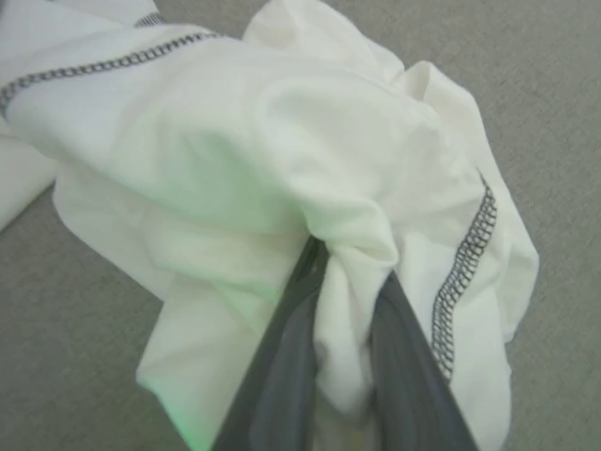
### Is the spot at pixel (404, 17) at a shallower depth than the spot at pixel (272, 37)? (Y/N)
N

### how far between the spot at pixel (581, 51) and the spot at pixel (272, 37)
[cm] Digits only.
20.2

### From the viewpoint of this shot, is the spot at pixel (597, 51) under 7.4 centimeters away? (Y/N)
N

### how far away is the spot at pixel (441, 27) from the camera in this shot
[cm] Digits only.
17.1

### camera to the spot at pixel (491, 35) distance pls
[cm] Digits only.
17.1

